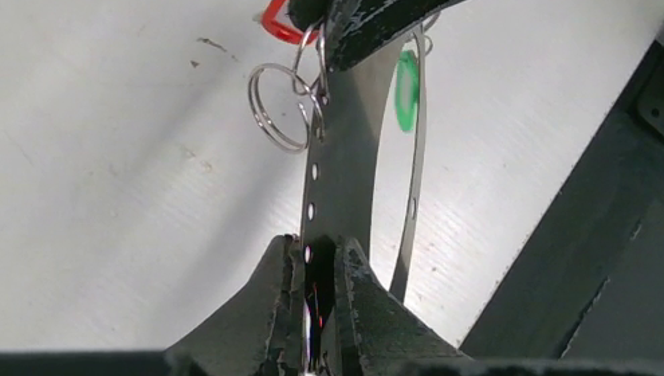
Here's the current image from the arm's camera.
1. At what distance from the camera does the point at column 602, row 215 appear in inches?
I'd say 16 inches.
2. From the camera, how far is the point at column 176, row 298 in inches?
I'd estimate 13 inches.
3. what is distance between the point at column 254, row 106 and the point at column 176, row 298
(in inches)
It's about 5 inches.
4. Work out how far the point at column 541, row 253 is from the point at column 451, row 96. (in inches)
My estimate is 5 inches.
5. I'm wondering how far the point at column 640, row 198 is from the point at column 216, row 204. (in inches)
Around 11 inches.
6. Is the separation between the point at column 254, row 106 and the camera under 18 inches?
Yes.
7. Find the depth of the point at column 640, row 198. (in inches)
The depth is 16 inches.
